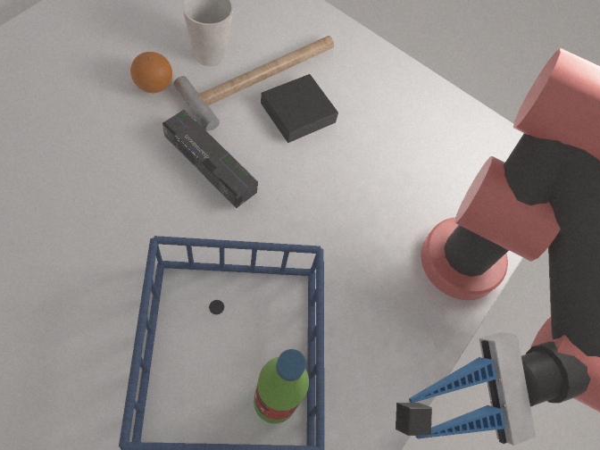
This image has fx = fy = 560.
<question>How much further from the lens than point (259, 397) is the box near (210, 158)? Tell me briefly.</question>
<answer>0.224 m, approximately.</answer>
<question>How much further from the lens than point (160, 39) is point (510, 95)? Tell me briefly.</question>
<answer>0.965 m, approximately.</answer>
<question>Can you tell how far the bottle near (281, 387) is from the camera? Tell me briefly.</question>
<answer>0.615 m from the camera.</answer>
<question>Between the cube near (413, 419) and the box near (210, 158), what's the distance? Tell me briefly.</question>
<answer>Straight line: 0.502 m.</answer>
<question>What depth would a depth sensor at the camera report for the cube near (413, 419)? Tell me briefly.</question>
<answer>Looks like 0.661 m.</answer>
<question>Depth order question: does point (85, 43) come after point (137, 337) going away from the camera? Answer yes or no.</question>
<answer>yes</answer>
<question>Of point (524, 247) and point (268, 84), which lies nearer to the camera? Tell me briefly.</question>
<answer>point (524, 247)</answer>
